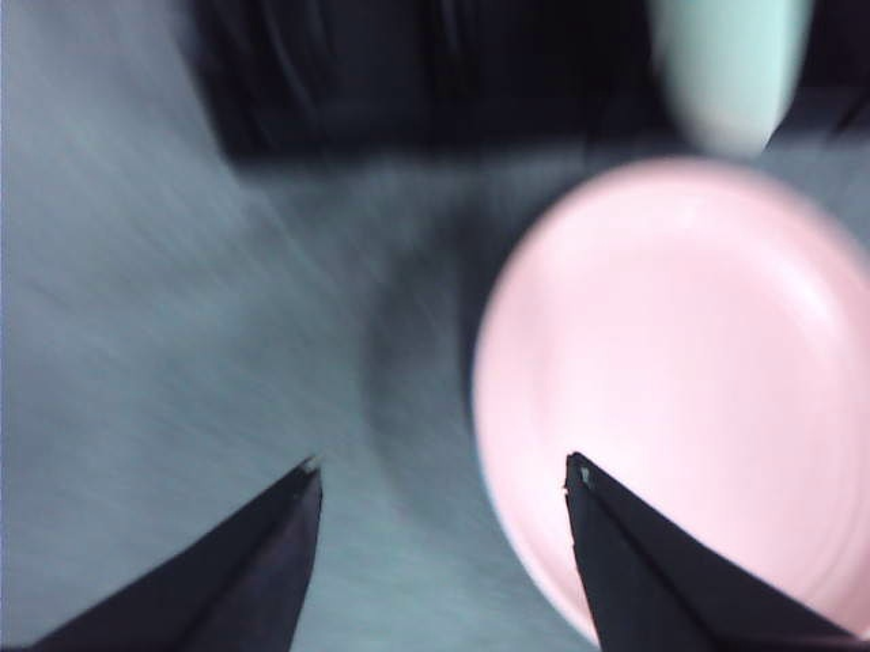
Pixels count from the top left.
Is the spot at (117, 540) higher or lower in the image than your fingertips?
lower
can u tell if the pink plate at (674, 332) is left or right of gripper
right
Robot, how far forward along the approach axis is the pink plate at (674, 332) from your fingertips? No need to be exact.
around 16 cm
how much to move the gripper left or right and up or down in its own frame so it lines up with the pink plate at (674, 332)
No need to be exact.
right by 10 cm / down by 3 cm
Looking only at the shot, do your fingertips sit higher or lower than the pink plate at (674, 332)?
lower
